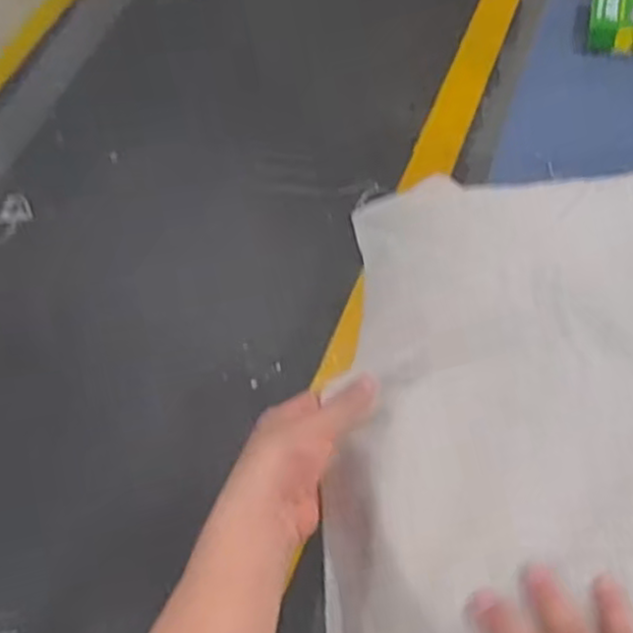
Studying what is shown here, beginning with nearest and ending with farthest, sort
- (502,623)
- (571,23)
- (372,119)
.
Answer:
(502,623) < (571,23) < (372,119)

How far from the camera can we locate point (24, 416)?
1.71 meters

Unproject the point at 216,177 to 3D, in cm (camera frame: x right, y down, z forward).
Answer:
(-23.6, -35.7, 193.2)

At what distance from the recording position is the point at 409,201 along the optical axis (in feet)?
2.25

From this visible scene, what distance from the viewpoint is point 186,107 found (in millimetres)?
1940

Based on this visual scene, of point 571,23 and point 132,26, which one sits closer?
point 571,23

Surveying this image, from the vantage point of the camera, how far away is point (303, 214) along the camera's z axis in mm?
1915

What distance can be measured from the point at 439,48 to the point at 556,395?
1.64 m

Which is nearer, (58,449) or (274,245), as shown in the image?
(58,449)

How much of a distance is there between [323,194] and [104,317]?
616 mm

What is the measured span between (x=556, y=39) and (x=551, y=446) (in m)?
0.55

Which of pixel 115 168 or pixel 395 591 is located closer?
pixel 395 591

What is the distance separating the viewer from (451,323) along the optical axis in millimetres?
564

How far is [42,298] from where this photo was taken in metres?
1.83

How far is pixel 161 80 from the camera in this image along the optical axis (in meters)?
1.96

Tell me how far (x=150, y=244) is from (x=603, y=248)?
4.864 ft

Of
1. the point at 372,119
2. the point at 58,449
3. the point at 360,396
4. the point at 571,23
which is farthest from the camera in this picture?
the point at 372,119

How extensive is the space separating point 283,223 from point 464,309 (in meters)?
1.38

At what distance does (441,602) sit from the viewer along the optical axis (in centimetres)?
47.7

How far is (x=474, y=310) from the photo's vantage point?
566 mm

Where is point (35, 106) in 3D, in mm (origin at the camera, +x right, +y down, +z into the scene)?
(-697, -542, 2049)

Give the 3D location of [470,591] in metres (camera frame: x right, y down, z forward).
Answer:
(0.108, 0.191, 0.476)

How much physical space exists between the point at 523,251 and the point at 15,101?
1839 mm
